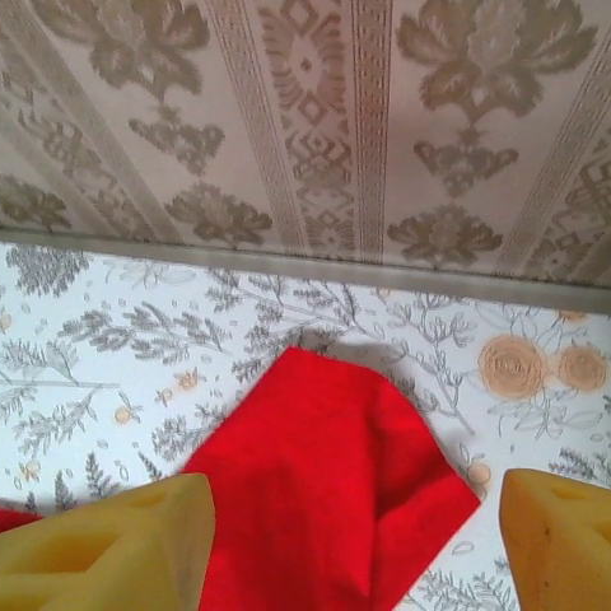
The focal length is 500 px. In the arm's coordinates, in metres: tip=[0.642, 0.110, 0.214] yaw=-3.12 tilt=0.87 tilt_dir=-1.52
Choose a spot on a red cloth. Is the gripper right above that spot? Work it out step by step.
Red cloth: pixel (340, 497)
Going straight down, the gripper lands at: (367, 517)
Gap right in the picture ~ -0.014 m
Gap up in the picture ~ 0.010 m
Picture right, in the arm's axes = (cos(yaw), sin(yaw)) = (cos(-3.12), sin(-3.12)) = (-1.000, -0.022)
Picture up, in the arm's axes = (-sin(yaw), cos(yaw)) = (0.022, -1.000)
Move = gap right * picture right + gap up * picture up = -0.014 * (-1.000, -0.022) + 0.010 * (0.022, -1.000) = (0.014, -0.010) m
Goal = tip + move = (0.642, 0.110) + (0.014, -0.010) = (0.656, 0.100) m
Length of the move = sqrt(0.014**2 + (-0.010)**2) = 0.017 m
Lined up (within 0.02 m)? 0.017 < 0.02, so yes
